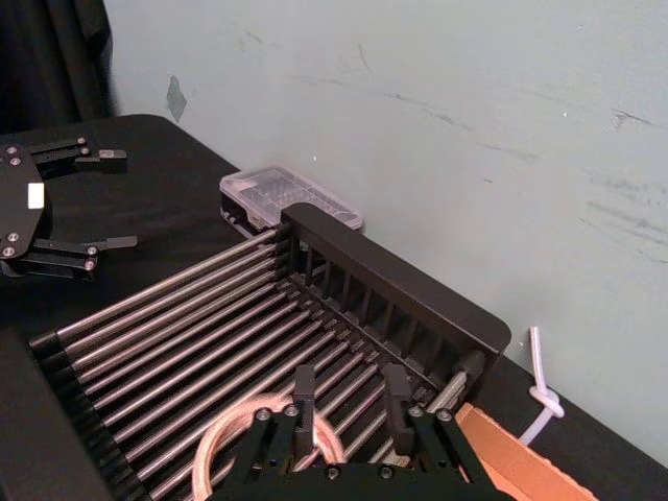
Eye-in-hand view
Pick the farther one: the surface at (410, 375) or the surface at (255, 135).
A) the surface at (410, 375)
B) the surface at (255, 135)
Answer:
B
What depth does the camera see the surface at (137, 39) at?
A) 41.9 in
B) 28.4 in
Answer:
B
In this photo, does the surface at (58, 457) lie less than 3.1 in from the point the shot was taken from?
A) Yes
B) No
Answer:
B
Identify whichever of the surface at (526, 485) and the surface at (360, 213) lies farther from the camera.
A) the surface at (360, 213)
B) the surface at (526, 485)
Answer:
A
